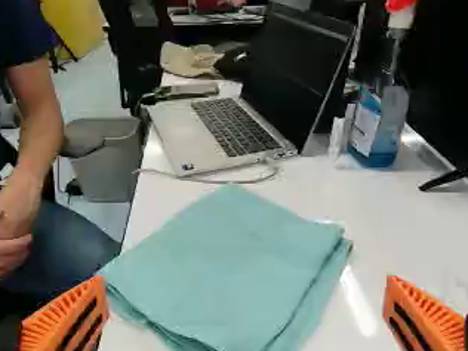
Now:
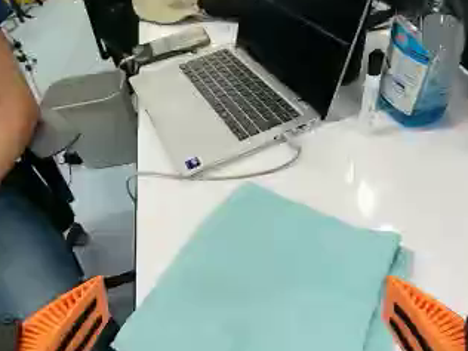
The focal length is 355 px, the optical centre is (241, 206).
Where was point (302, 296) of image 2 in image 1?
[259, 262]
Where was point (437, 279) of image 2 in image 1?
[369, 264]
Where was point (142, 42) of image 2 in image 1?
[164, 85]
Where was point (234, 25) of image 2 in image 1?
[240, 84]
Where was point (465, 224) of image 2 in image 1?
[399, 233]
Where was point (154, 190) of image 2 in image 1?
[153, 182]
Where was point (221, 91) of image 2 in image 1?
[221, 123]
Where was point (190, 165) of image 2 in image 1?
[185, 168]
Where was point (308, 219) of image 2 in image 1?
[274, 213]
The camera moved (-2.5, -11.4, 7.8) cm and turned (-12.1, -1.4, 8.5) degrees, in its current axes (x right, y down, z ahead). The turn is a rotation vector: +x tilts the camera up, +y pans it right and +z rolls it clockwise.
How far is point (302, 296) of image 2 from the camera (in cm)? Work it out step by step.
Same point in image 1: (259, 262)
Lens distortion: small
Without the rotation = (259, 262) rotated by (12.1, 1.4, -8.5) degrees = (270, 183)
Disparity in y = 183 - 296 = -113 px
Pixels from centre = 183 - 206 = -23 px
Depth = (focal length * move down - pixels from centre * move ahead) / disparity = (355 * (-11.4) - (-23) * 7.8) / (-113) = (-4047 - (-179.4)) / (-113) = -3867.6 / (-113) = 34.2 cm
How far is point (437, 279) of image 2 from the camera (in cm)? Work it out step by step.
Same point in image 1: (369, 264)
Lens distortion: small
Without the rotation = (369, 264) rotated by (12.1, 1.4, -8.5) degrees = (380, 169)
Disparity in y = 169 - 279 = -110 px
Pixels from centre = 169 - 206 = -37 px
Depth = (focal length * move down - pixels from centre * move ahead) / disparity = (355 * (-11.4) - (-37) * 7.8) / (-110) = (-4047 - (-288.6)) / (-110) = -3758.4 / (-110) = 34.2 cm
